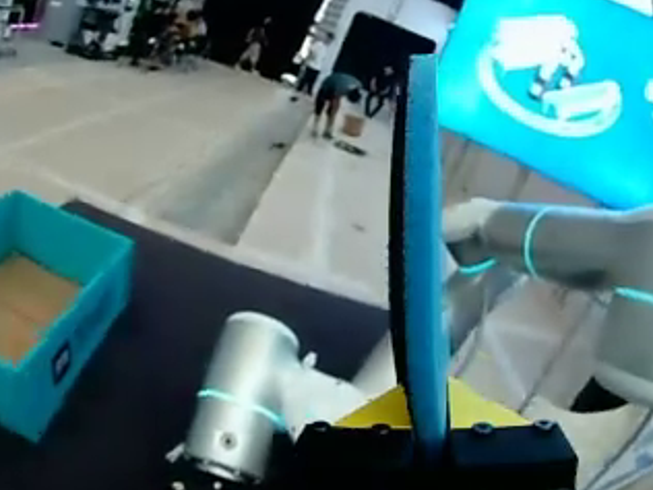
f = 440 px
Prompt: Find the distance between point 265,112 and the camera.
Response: Roughly 6.22 metres.

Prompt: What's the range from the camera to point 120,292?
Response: Roughly 0.73 metres.

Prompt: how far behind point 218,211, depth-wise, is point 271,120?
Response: Roughly 2.87 metres.

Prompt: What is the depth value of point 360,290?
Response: Roughly 2.84 metres.

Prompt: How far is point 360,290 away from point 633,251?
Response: Roughly 2.55 metres.

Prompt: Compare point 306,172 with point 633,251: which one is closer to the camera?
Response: Point 633,251.

